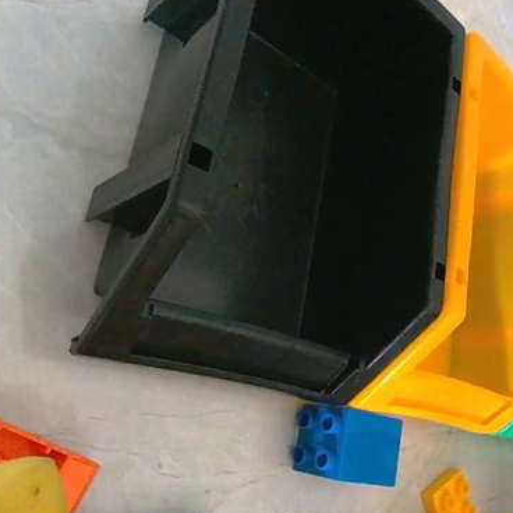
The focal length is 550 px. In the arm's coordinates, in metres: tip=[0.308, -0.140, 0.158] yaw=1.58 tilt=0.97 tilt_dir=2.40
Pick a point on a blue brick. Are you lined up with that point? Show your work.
Blue brick: at (347, 443)
Going straight down, the gripper lands at: (52, 436)
Gap right in the image ≈ 0.113 m
Gap up in the image ≈ -0.009 m
Image right, in the arm's axes = (cos(yaw), sin(yaw)) = (cos(1.58), sin(1.58)) = (-0.009, 1.000)
Image up, in the arm's axes = (-sin(yaw), cos(yaw)) = (-1.000, -0.009)
Move = gap right × image right + gap up × image up = 0.113 × (-0.009, 1.000) + (-0.009) × (-1.000, -0.009) = (0.008, 0.113) m
Target = tip + move = (0.308, -0.140) + (0.008, 0.113) = (0.316, -0.027) m
Length of the move = √(0.008² + 0.113²) = 0.113 m
Lined up (within 0.02 m)? 0.113 ≥ 0.02, so no
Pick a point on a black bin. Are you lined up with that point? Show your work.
Black bin: at (297, 180)
Going straight down, the gripper lands at: (52, 436)
Gap right in the image ≈ 0.103 m
Gap up in the image ≈ 0.119 m
Image right, in the arm's axes = (cos(yaw), sin(yaw)) = (cos(1.58), sin(1.58)) = (-0.009, 1.000)
Image up, in the arm's axes = (-sin(yaw), cos(yaw)) = (-1.000, -0.009)
Move = gap right × image right + gap up × image up = 0.103 × (-0.009, 1.000) + 0.119 × (-1.000, -0.009) = (-0.120, 0.102) m
Target = tip + move = (0.308, -0.140) + (-0.120, 0.102) = (0.188, -0.038) m
Length of the move = √((-0.120)² + 0.102²) = 0.157 m
Lined up (within 0.02 m)? 0.157 ≥ 0.02, so no
